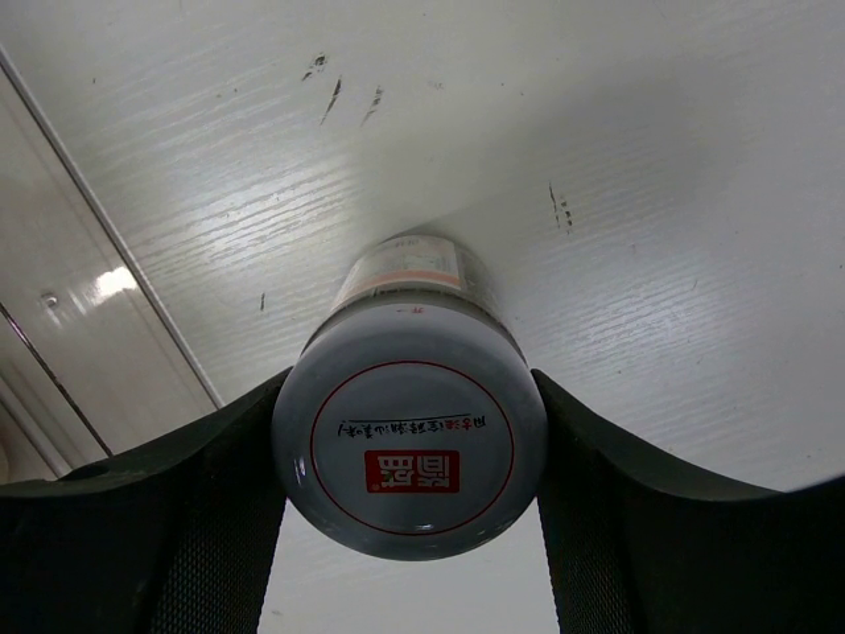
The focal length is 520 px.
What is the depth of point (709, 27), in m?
0.169
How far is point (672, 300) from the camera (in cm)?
19.9
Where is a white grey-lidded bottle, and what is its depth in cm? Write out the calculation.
Position in the image: (409, 416)
Edge pixels: (276, 462), (520, 354)
Apparent size = √((520 - 276)² + (462 - 354)²) = 267 px
Real size ≈ 5.8 cm
Distance = focal length · real size / apparent size = 520 · 5.8 / 267 = 11.3 cm
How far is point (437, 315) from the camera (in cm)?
10.7
